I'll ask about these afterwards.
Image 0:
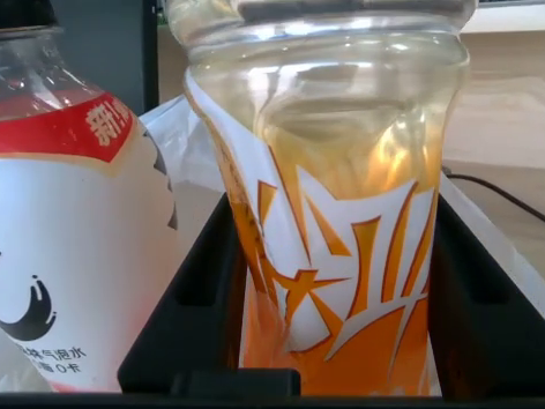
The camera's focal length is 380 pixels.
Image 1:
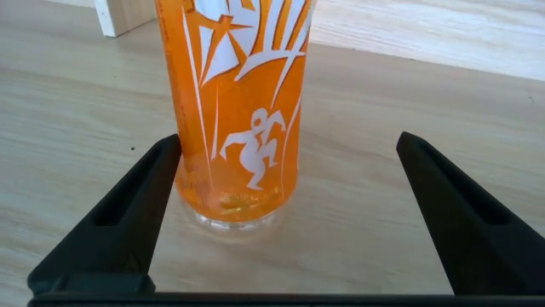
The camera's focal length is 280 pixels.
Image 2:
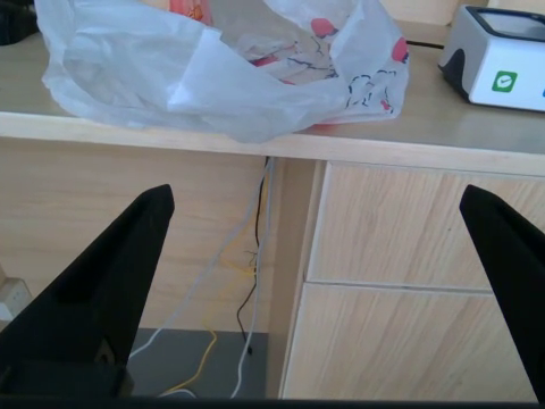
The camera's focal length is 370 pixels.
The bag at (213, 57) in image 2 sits 24 cm from the camera.
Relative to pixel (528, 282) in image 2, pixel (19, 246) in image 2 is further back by 87 cm.
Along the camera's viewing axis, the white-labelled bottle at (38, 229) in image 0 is 9 cm out.
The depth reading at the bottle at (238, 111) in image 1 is 10 cm.
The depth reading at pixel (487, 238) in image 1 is 7 cm.
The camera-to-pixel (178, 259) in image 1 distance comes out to 14 cm.
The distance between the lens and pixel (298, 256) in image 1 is 15 cm.
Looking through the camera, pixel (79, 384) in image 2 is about 6 cm away.
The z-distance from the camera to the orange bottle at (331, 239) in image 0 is 8 cm.
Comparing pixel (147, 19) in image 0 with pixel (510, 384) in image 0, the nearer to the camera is pixel (510, 384) in image 0.
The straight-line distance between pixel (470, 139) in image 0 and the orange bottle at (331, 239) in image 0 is 41 cm.
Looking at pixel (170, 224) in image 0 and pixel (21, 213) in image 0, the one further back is pixel (170, 224) in image 0.
